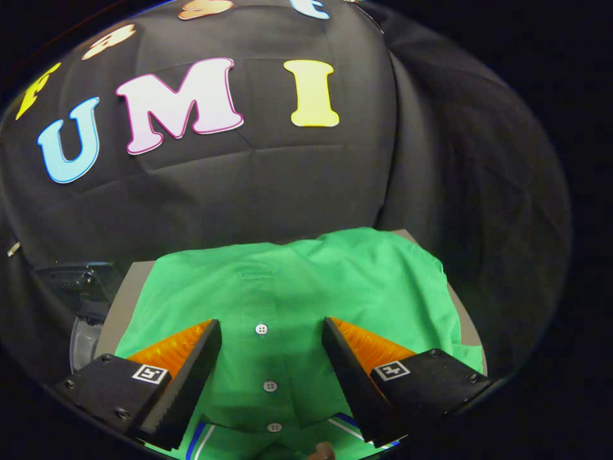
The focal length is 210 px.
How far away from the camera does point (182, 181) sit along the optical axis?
0.535 m

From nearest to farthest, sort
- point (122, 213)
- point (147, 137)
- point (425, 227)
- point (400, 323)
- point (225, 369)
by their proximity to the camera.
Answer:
point (225, 369)
point (400, 323)
point (147, 137)
point (122, 213)
point (425, 227)

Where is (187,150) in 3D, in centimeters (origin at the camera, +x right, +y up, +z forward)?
(-33.1, 27.2, 49.2)

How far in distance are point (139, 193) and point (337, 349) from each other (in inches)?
27.28

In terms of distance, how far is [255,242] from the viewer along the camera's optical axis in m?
0.754

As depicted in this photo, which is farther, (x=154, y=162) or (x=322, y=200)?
(x=322, y=200)

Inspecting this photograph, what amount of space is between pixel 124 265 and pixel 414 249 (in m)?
0.920

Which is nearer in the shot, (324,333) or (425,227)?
(324,333)

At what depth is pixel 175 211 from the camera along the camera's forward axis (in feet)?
1.880

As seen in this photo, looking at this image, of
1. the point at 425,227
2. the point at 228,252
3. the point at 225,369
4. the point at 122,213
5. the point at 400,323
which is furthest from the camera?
the point at 425,227

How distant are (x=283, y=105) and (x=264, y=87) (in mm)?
92

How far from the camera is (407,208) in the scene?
70.8 centimetres

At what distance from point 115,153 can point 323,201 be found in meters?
0.733

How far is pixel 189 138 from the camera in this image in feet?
1.556

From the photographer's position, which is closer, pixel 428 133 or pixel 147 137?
pixel 147 137

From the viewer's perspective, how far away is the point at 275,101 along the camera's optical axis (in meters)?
0.508

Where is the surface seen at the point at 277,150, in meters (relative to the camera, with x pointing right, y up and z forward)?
(-0.081, 0.281, 0.596)

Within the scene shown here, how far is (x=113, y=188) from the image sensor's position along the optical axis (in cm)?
43.5

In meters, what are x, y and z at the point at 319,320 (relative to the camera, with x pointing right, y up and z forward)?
(0.012, -0.075, 0.139)

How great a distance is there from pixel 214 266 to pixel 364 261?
0.476 feet

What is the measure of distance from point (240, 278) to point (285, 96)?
612 mm

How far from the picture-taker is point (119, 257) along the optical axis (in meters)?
0.555

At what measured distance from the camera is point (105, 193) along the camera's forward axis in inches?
16.83
